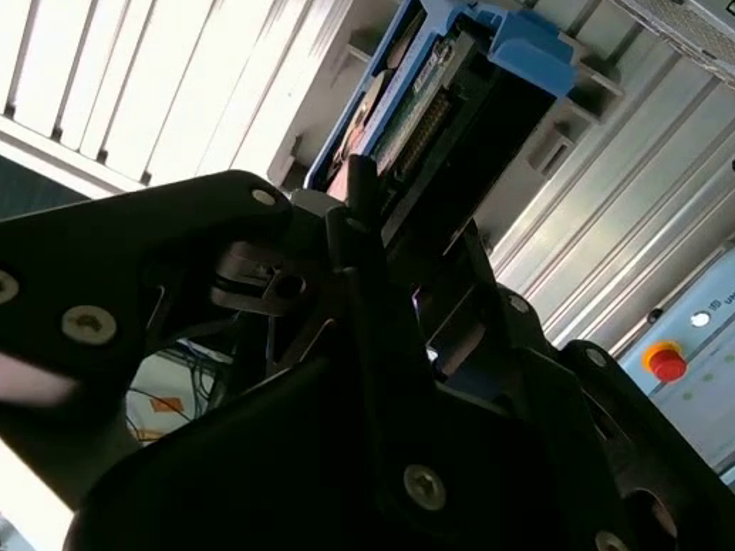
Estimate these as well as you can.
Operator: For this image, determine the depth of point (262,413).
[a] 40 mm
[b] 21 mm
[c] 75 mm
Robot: [c] 75 mm
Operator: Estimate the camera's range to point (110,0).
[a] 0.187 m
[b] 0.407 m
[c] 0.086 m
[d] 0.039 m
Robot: [b] 0.407 m
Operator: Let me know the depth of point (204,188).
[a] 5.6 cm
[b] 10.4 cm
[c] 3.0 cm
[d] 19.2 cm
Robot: [b] 10.4 cm
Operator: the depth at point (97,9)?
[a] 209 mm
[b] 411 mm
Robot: [b] 411 mm
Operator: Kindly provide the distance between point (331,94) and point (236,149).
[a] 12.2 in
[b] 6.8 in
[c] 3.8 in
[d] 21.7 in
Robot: [c] 3.8 in
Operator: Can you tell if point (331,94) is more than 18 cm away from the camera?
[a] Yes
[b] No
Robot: [a] Yes
